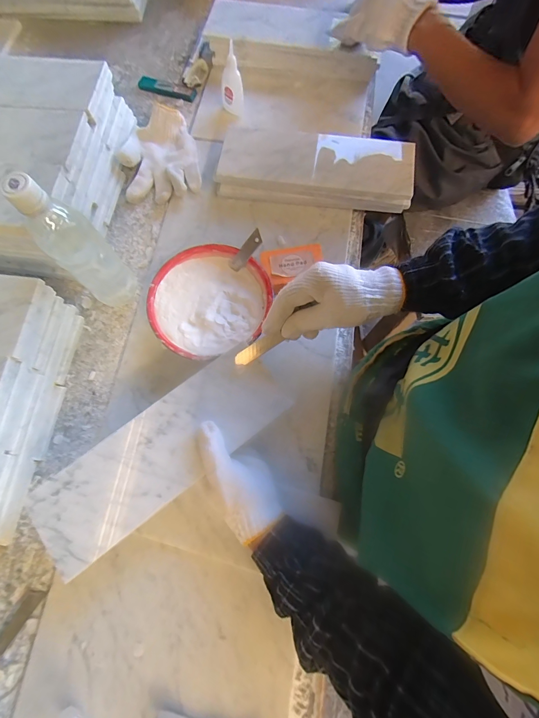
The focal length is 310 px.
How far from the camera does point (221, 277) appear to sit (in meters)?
0.442

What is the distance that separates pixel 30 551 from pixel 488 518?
50.3 cm

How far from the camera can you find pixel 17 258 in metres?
0.456

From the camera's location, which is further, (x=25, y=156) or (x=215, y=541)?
(x=25, y=156)

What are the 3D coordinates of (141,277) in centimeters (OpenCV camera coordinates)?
(-20.2, -12.9, 48.7)

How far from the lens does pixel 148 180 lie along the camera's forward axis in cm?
51.8

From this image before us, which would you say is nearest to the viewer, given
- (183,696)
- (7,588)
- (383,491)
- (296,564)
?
(383,491)

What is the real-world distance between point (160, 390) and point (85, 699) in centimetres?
34.8

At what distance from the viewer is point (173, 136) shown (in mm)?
540

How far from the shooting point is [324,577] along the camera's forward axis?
289 mm

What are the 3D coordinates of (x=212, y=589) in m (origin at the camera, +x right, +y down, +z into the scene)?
(-0.068, 0.277, 0.370)

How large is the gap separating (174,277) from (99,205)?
18.3 centimetres

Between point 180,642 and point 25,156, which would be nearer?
point 180,642

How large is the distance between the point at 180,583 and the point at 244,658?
109mm

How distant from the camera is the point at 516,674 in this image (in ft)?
0.400

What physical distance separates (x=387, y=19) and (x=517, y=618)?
2.258 feet

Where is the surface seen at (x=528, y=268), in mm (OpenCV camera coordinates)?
(244, -86, 291)

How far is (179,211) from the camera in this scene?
507 mm

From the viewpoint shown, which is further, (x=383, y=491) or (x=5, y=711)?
(x=5, y=711)

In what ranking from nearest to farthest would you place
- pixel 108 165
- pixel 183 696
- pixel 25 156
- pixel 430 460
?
pixel 430 460 → pixel 183 696 → pixel 25 156 → pixel 108 165

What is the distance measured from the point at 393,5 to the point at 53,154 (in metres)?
0.530

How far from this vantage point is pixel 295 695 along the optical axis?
1.150 ft

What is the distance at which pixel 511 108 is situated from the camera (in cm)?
41.6
